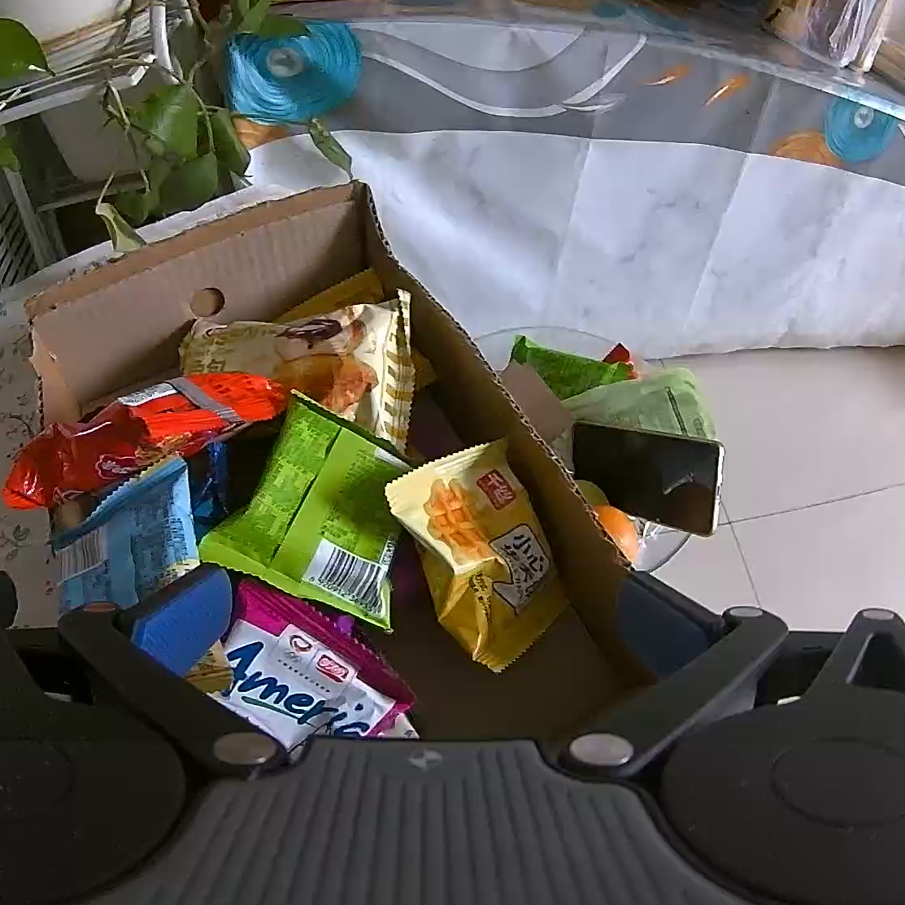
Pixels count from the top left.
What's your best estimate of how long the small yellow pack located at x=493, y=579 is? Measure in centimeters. 8.0
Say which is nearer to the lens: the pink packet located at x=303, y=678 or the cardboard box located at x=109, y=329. pink packet
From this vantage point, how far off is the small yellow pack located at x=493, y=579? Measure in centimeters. 21.9
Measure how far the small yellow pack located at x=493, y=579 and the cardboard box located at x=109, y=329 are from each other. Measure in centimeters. 22.8
